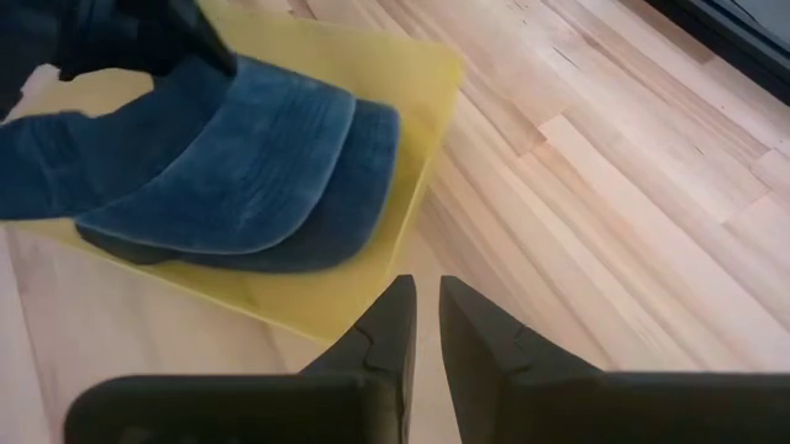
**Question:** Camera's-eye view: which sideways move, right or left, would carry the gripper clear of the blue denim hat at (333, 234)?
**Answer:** right

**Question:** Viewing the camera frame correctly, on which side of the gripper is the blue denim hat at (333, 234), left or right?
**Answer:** left

